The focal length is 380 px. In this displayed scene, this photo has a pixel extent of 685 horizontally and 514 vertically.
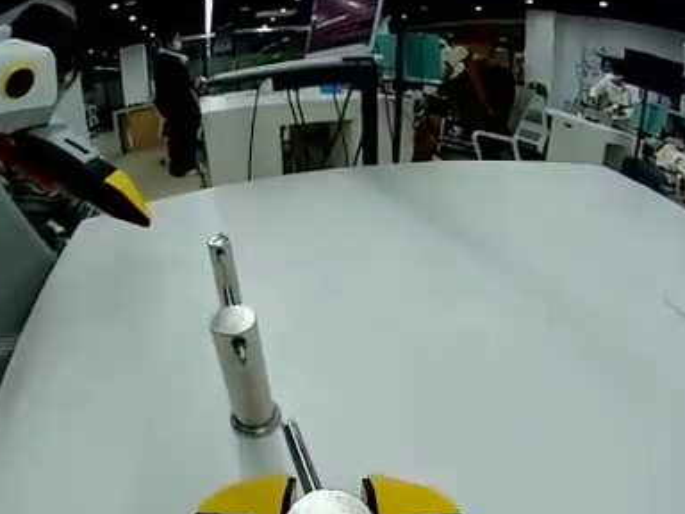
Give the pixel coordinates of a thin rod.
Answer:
(302, 454)

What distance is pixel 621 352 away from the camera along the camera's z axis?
0.215 meters

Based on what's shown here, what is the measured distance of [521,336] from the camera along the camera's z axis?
0.765 ft

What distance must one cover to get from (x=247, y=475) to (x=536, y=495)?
0.134 metres

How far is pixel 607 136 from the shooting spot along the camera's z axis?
2.645 m

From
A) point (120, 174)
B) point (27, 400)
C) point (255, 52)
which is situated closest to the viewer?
point (27, 400)

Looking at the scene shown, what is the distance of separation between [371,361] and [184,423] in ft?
0.365

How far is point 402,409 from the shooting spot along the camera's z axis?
0.595ft

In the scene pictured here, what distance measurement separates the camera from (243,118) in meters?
1.823

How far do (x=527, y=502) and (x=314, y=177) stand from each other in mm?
488

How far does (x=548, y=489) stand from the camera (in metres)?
0.132

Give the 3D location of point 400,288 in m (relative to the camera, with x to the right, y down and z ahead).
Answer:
(0.044, 0.023, 0.284)

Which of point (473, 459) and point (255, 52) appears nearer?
point (473, 459)

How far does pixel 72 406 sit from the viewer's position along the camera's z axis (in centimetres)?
17.0

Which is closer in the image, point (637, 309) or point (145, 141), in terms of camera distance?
point (637, 309)

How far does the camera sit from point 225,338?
0.445 feet

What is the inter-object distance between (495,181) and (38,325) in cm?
62.1

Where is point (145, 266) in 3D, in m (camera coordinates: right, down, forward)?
(-0.183, 0.005, 0.320)
